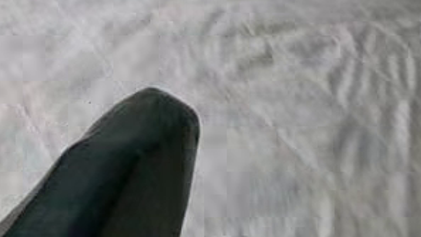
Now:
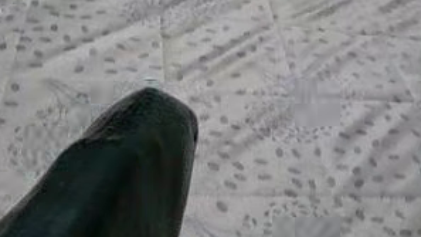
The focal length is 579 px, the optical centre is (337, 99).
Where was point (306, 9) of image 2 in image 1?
[59, 94]
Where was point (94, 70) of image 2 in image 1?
out of view
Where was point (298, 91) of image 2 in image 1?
hidden
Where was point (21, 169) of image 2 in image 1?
out of view
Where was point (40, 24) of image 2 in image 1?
out of view
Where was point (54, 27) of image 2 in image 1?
out of view
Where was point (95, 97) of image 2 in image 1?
out of view
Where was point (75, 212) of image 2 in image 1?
on the gripper
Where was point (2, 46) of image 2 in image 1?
out of view
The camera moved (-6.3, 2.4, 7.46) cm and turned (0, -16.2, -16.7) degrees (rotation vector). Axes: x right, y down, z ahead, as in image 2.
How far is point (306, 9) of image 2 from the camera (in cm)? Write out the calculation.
Same point in image 1: (59, 94)
Lens distortion: small
Without the rotation = (59, 94) rotated by (0, 16.2, 16.7) degrees = (250, 44)
Disparity in x = 250 - 306 = -56 px
Pixels from centre = 250 - 337 = -87 px
Depth = (focal length * move right - pixels from centre * move ahead) / disparity = (579 * (-6.3) - (-87) * 7.46) / (-56) = (-3647.7 - (-649.02)) / (-56) = -2998.68 / (-56) = 53.5 cm
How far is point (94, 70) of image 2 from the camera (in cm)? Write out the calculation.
Same point in image 1: out of view, so can't triangulate
Depth by eye ~ 40.3 cm
